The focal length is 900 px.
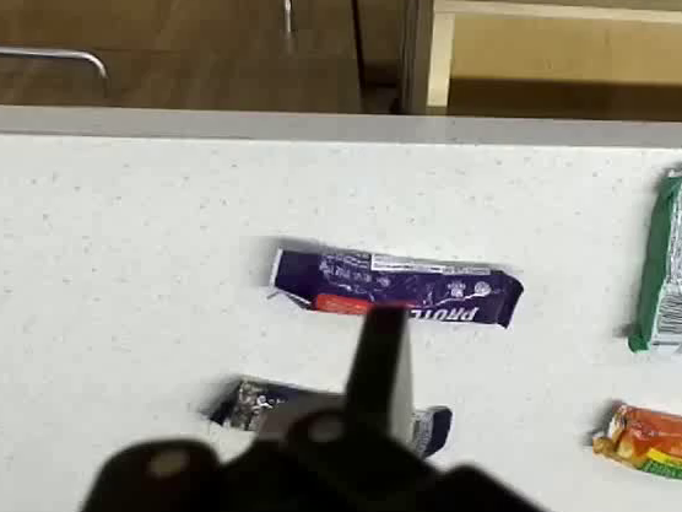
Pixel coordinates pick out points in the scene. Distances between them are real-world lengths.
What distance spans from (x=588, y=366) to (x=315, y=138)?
24.5 centimetres

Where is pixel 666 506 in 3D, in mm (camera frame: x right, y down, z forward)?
(252, 195, 670)

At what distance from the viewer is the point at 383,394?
0.126m

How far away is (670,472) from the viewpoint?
2.015 feet

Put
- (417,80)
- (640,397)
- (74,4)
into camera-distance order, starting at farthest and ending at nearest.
(74,4) > (640,397) > (417,80)

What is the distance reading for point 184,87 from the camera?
0.619 metres

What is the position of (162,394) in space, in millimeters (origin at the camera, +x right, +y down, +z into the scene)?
(-109, 86, 588)

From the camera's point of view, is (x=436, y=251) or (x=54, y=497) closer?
(x=436, y=251)

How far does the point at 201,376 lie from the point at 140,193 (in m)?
0.133

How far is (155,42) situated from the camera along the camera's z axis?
685mm

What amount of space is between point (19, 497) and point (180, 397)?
0.447ft

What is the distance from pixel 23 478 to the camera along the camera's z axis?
623 millimetres

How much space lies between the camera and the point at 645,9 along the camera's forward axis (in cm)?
49.5

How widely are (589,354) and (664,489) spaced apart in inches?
6.25

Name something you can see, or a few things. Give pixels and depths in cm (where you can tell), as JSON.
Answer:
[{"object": "purple bar", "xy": [394, 279], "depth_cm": 52.2}, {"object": "dark silver bar", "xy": [254, 404]}, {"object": "orange wrapped bar", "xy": [676, 447], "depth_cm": 60.5}]

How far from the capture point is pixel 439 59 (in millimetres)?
532

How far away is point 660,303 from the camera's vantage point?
52.9 centimetres

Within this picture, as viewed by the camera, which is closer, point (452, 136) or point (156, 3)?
point (452, 136)
